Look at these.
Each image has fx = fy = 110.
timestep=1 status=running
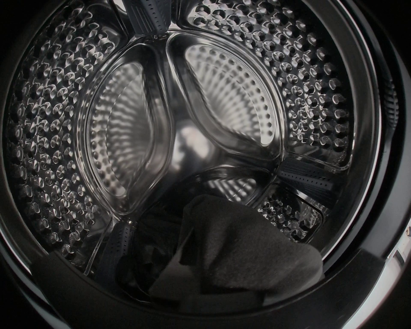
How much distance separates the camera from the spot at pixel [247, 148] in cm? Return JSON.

{"answer_cm": 23.0}

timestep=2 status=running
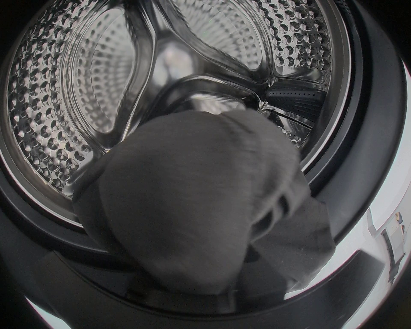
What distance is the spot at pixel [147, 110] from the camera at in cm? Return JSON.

{"answer_cm": 18.4}

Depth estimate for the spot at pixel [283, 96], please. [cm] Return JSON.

{"answer_cm": 17.4}

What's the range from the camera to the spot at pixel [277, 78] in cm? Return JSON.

{"answer_cm": 21.0}

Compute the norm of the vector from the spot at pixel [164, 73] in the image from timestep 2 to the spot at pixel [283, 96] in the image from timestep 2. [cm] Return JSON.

{"answer_cm": 23.3}

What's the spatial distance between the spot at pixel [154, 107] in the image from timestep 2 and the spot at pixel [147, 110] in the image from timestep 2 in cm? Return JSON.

{"answer_cm": 1.5}

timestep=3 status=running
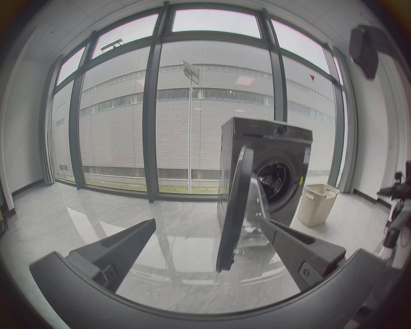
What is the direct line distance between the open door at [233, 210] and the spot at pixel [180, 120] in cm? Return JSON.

{"answer_cm": 116.5}

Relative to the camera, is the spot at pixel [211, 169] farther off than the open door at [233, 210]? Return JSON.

{"answer": true}

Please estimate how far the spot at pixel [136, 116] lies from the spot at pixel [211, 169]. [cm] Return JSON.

{"answer_cm": 108.2}

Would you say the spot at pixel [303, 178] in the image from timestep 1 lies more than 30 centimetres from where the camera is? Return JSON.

{"answer": false}

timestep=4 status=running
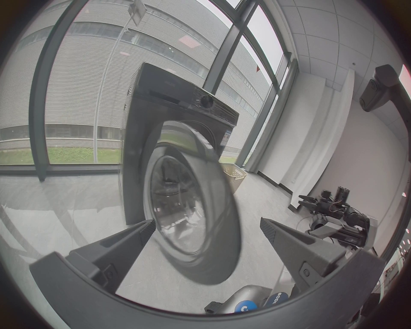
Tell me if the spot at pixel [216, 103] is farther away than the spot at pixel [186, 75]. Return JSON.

{"answer": false}

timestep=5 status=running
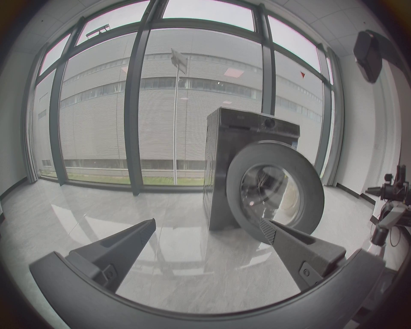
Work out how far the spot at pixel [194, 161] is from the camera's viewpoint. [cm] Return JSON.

{"answer_cm": 128.2}

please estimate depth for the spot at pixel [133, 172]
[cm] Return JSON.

{"answer_cm": 104.0}

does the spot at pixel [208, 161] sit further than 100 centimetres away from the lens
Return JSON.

{"answer": false}

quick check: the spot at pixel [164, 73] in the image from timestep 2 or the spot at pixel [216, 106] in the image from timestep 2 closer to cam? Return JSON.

{"answer": "spot at pixel [164, 73] in the image from timestep 2"}

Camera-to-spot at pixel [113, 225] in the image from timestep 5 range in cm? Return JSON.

{"answer_cm": 66.6}

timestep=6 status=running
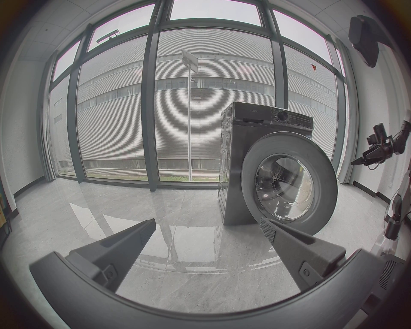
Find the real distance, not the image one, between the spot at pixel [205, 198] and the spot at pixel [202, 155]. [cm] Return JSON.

{"answer_cm": 49.0}

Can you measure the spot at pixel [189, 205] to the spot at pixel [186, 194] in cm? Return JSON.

{"answer_cm": 19.8}

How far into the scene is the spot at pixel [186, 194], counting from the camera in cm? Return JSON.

{"answer_cm": 121.9}

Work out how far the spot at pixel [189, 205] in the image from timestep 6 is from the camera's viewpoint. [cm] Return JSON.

{"answer_cm": 103.8}

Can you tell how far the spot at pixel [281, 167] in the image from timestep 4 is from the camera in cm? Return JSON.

{"answer_cm": 230.7}

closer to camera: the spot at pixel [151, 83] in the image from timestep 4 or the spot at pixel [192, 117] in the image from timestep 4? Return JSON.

{"answer": "spot at pixel [151, 83] in the image from timestep 4"}

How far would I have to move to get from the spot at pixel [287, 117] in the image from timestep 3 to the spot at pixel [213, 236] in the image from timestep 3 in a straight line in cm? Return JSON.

{"answer_cm": 140.8}

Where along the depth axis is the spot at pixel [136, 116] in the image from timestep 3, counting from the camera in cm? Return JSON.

{"answer_cm": 110.8}

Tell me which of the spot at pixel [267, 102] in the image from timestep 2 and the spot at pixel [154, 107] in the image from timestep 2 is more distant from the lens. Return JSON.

{"answer": "spot at pixel [267, 102] in the image from timestep 2"}

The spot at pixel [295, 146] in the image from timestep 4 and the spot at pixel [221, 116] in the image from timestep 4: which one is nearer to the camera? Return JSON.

{"answer": "spot at pixel [221, 116] in the image from timestep 4"}

